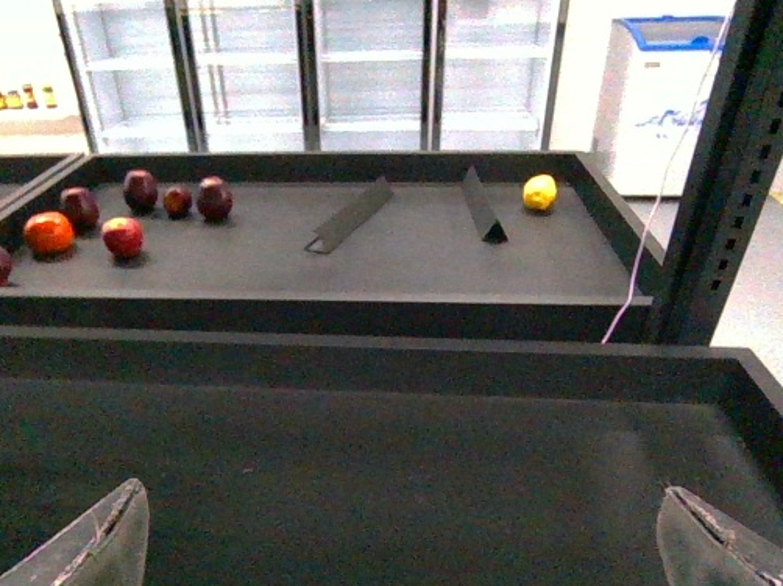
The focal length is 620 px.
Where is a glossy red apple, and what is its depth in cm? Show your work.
Pixel: (124, 231)
Edges: (122, 217), (122, 257)
Apparent size = 257 - 217 = 40 px
Actual size ≈ 7.4 cm
Depth = focal length * actual size / apparent size = 620 * 7.4 / 40 = 114.7 cm
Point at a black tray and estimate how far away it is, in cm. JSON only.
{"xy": [398, 524], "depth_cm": 62.0}
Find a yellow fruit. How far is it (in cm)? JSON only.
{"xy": [540, 189], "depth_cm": 129.8}
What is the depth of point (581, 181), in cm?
137.3
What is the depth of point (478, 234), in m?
1.220
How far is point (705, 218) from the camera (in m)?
0.704
